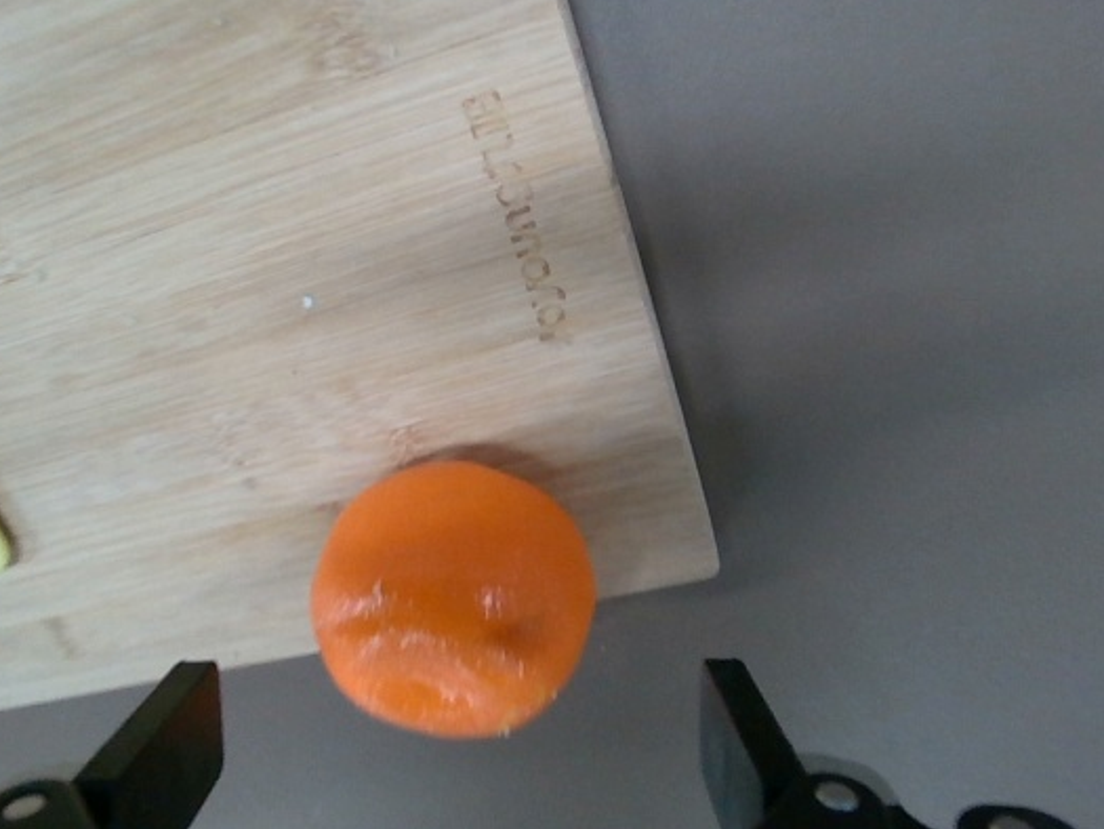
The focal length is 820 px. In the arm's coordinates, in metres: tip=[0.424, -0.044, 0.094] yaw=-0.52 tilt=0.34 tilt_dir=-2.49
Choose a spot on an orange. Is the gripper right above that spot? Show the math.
Orange: at (453, 590)
Going straight down, the gripper lands at: (491, 565)
Error right in the image ≈ -0.009 m
Error up in the image ≈ -0.004 m
Image right, in the arm's axes = (cos(yaw), sin(yaw)) = (cos(-0.52), sin(-0.52)) = (0.868, -0.497)
Image up, in the arm's axes = (-sin(yaw), cos(yaw)) = (0.497, 0.868)
Move = error right × image right + error up × image up = -0.009 × (0.868, -0.497) + (-0.004) × (0.497, 0.868) = (-0.010, 0.001) m
New position = tip + move = (0.424, -0.044) + (-0.010, 0.001) = (0.414, -0.043) m
Length of the move = √((-0.010)² + 0.001²) = 0.010 m
Lined up (within 0.02 m)? 0.010 < 0.02, so yes
